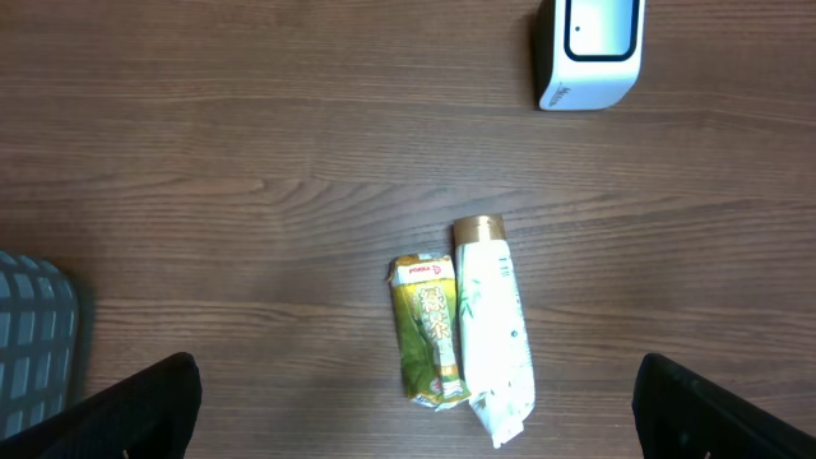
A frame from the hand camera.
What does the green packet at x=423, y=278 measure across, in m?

About 0.053 m.

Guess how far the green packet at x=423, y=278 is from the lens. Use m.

About 0.372 m.

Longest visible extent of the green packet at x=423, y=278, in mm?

About 136 mm.

